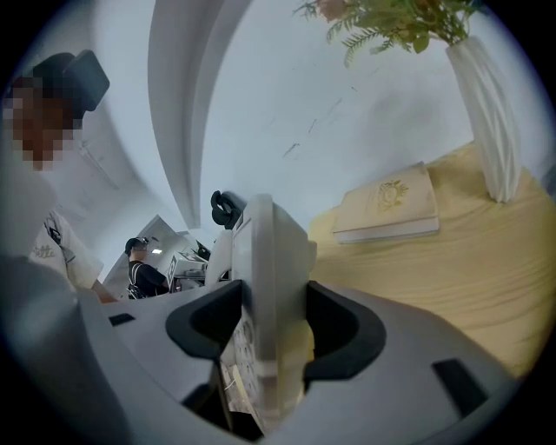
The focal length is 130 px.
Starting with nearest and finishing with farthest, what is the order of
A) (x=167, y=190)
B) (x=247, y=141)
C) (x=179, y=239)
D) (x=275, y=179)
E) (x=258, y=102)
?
(x=258, y=102)
(x=247, y=141)
(x=275, y=179)
(x=167, y=190)
(x=179, y=239)

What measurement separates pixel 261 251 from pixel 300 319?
59mm

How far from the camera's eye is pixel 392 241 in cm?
20.1

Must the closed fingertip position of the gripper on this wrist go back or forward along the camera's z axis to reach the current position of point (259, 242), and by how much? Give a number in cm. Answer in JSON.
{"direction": "back", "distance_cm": 2.5}

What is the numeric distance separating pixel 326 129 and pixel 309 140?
0.06 meters

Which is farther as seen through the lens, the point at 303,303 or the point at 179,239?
the point at 179,239

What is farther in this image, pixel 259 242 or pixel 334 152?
pixel 334 152

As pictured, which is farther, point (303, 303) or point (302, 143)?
point (302, 143)

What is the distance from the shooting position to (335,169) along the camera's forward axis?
1.190 ft

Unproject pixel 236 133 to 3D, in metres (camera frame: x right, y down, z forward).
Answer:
(-0.154, -0.322, 0.428)

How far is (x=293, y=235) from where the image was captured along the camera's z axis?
0.09 meters

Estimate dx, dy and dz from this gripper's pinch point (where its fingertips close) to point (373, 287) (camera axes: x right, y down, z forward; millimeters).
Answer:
(176, 67, 80)

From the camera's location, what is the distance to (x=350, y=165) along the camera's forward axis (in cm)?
32.8

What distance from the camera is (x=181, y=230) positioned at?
7.008 feet

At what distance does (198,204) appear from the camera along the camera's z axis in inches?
50.18

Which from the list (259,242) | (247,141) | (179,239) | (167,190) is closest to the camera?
(259,242)

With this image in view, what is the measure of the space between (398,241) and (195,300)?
298mm

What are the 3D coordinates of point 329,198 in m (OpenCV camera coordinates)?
(0.186, -0.075, 0.450)

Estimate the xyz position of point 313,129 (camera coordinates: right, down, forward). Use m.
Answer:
(0.096, -0.243, 0.310)

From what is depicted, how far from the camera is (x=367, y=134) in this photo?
24.7cm

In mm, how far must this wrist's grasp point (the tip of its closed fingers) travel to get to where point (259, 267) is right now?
37

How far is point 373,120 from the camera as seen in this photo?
0.711 feet

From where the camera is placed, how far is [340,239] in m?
0.30

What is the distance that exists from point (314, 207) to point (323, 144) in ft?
0.83

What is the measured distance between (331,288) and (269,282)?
41 millimetres

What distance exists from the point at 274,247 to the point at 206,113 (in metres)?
0.62

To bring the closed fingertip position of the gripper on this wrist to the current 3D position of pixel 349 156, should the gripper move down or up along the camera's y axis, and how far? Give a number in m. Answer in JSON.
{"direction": "up", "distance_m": 0.224}
